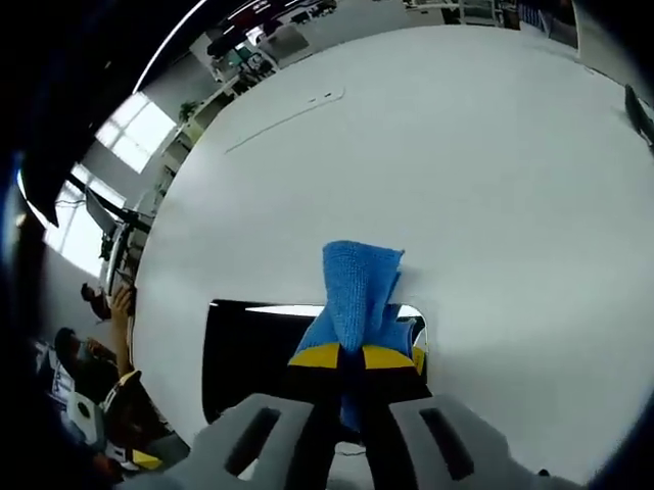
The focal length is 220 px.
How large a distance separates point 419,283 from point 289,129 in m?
0.311

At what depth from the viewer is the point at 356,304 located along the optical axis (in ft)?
0.349

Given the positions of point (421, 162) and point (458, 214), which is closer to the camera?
point (458, 214)

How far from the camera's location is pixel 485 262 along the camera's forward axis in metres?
0.122

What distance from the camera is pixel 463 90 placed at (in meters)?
0.198

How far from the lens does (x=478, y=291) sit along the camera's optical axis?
0.385 ft

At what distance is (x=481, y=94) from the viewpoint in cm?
18.3

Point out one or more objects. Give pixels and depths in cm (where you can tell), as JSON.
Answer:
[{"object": "mirror", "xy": [245, 357]}, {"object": "blue cloth", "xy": [356, 291], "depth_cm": 10.9}]

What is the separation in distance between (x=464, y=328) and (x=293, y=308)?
0.414 ft

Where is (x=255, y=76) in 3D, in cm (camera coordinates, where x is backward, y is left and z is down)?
(-252.1, 136.2, -284.2)

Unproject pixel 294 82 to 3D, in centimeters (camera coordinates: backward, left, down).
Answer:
(-45.3, 11.9, -45.3)

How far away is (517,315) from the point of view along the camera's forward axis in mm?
98

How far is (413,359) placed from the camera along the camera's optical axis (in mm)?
110

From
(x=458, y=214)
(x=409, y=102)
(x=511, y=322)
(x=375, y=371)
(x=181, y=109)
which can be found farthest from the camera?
(x=181, y=109)

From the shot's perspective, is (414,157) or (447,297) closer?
(447,297)

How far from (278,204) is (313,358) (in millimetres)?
186

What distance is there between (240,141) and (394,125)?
0.344 meters

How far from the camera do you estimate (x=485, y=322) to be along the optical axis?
0.108m
